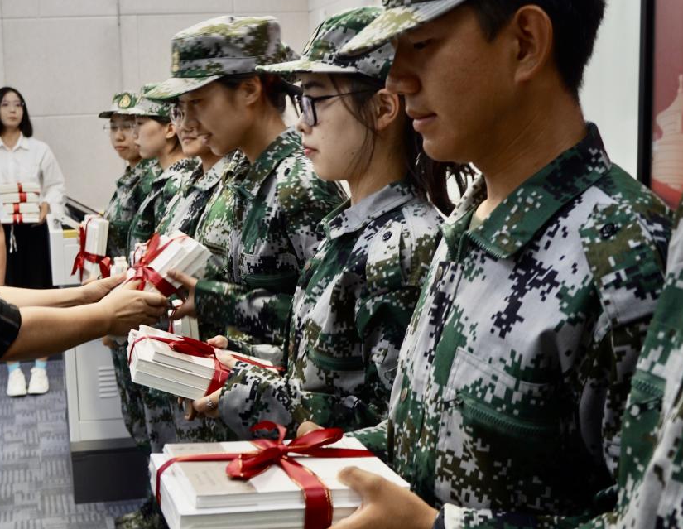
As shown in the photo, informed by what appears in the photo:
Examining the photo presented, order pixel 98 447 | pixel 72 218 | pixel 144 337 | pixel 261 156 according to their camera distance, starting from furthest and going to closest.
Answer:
1. pixel 72 218
2. pixel 98 447
3. pixel 261 156
4. pixel 144 337

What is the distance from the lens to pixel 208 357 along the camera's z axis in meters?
2.06

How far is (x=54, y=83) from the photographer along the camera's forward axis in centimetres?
710

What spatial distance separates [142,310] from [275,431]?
2.19 ft

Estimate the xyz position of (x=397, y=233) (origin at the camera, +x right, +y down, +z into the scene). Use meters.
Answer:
(0.10, -0.05, 1.71)

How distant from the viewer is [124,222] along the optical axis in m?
4.74

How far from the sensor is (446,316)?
1233 millimetres

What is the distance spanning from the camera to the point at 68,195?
7132 millimetres

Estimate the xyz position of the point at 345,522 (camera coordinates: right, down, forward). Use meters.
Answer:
(0.00, 0.29, 1.11)

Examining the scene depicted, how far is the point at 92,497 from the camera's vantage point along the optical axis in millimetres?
4239

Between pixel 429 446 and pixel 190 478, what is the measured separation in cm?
29

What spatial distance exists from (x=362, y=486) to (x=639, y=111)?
172cm

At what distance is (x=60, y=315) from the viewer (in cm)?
198

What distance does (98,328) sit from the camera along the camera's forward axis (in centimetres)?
213

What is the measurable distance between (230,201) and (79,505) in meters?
2.04

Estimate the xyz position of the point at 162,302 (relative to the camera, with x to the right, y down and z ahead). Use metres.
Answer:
(-0.43, 0.09, 2.40)

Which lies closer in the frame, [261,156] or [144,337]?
[144,337]

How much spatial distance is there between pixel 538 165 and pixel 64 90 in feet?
21.0

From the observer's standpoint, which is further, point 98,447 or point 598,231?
point 98,447

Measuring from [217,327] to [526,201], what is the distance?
6.11 ft

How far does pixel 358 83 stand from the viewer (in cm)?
187

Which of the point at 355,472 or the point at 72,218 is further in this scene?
the point at 72,218

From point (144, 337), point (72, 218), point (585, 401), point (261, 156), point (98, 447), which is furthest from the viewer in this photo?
point (72, 218)
